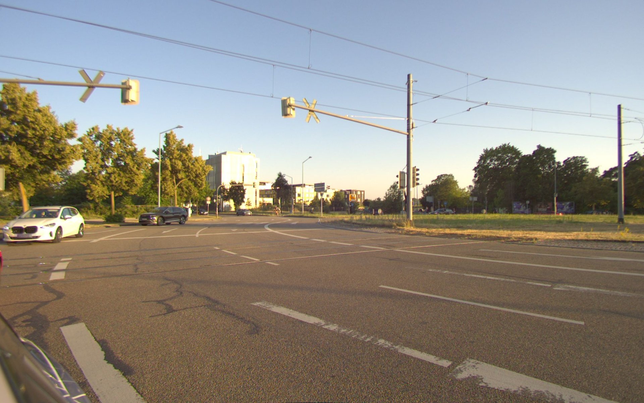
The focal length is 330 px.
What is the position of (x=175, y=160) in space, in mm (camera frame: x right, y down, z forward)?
(-17087, -4626, 40321)

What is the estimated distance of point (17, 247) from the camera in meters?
13.7

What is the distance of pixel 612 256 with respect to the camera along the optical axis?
8955 mm

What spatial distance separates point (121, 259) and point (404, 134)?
49.6ft

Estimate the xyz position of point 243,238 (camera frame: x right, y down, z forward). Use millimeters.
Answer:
(-3422, 1736, 15631)

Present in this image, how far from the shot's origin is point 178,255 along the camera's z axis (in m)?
10.2

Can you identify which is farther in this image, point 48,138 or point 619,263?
point 48,138

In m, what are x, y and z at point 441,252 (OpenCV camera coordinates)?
(3.75, 1.52, 10.09)

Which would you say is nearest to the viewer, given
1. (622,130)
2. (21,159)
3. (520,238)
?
(520,238)

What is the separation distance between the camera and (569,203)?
75.7 meters

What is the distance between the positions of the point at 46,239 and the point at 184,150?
28974 mm

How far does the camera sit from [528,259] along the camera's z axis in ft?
28.5

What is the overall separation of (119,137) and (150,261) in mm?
27910

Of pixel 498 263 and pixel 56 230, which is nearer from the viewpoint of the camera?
pixel 498 263

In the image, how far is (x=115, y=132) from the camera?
106 feet

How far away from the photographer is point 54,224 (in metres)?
14.5

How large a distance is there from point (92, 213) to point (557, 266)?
5275 centimetres

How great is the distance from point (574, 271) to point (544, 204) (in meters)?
82.2

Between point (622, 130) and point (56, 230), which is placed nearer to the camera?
point (56, 230)

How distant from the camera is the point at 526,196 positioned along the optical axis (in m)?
77.3

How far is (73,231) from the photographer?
16.0m

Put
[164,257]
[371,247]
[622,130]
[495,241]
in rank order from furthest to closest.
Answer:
[622,130], [495,241], [371,247], [164,257]

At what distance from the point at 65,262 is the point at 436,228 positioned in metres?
16.8
